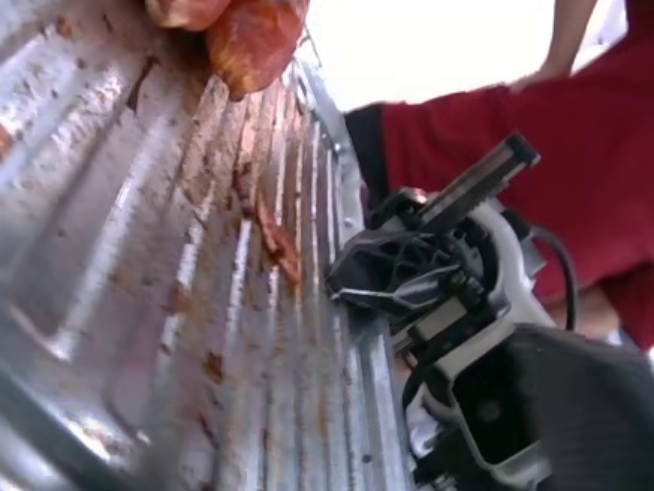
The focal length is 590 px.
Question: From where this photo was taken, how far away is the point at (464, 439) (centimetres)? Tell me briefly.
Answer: The point at (464, 439) lies at roughly 24.2 cm from the camera.

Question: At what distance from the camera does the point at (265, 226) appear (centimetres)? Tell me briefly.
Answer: The point at (265, 226) sits 17.8 cm from the camera.

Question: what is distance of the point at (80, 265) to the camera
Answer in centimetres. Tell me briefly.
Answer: Relative to the camera, the point at (80, 265) sits at a depth of 9.2 cm.

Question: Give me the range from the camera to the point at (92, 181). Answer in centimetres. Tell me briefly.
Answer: Measured from the camera, the point at (92, 181) is 10.5 cm away.

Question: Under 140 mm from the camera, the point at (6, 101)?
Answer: Yes

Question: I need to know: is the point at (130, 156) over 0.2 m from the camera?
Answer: No

